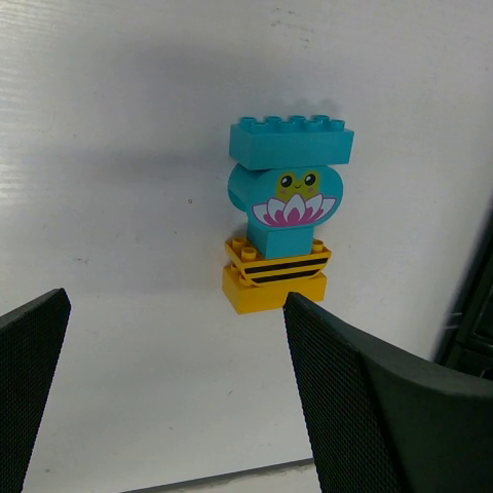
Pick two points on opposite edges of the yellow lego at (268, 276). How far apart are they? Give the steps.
True size ≈ 6.8 cm
Edge pixels: (223, 275), (325, 278)
Size in the image = sqrt((325 - 223)^2 + (278 - 275)^2) = 102 px
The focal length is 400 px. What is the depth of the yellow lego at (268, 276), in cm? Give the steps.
Distance = focal length * true size / size in the image = 400 * 6.8 / 102 = 26.7 cm
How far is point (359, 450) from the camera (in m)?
0.086
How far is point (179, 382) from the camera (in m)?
0.317
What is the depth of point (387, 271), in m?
0.323
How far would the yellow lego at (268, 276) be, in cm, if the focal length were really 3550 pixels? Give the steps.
Distance = focal length * true size / size in the image = 3550 * 6.8 / 102 = 236.7 cm
